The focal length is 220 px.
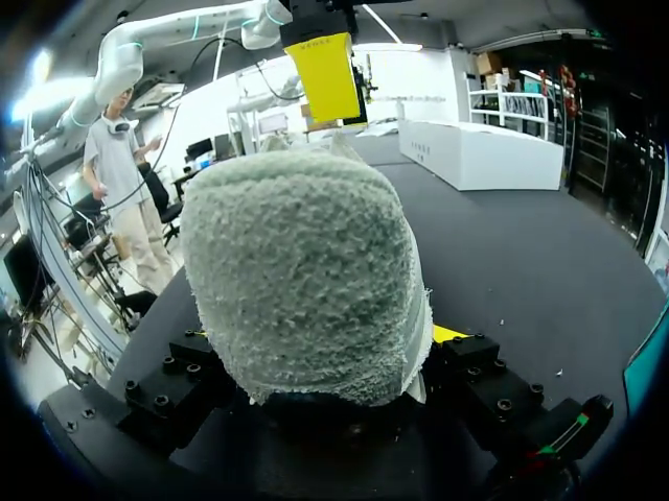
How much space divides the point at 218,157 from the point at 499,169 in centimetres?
230.5

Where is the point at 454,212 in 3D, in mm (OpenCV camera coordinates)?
(149, -43, 251)

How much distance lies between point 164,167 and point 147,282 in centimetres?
379.3

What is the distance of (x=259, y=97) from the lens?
1.432m

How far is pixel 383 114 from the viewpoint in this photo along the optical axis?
3289 millimetres

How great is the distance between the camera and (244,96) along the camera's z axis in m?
1.428

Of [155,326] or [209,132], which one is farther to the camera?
[209,132]

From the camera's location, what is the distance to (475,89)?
3.054 m

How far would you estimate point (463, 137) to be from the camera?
0.258 meters

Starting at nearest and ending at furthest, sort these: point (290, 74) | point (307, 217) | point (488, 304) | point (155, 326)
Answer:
point (307, 217), point (488, 304), point (155, 326), point (290, 74)

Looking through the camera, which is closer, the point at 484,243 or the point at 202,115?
the point at 484,243

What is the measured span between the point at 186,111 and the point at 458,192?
5.253m

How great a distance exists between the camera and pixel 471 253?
179 mm

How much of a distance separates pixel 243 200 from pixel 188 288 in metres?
0.217

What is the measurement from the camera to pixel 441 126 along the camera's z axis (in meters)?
0.313

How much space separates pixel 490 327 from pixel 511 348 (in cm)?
2.2

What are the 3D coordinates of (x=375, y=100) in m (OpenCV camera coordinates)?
(0.684, -2.528, 3.201)

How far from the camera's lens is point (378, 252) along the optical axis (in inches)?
1.82

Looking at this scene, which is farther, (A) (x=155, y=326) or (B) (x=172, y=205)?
(B) (x=172, y=205)

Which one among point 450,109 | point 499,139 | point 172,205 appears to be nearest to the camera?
point 499,139

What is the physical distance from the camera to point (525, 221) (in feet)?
0.675

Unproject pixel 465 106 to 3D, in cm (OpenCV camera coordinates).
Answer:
(267.0, -288.0, 331.8)

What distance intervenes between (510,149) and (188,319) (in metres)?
0.485
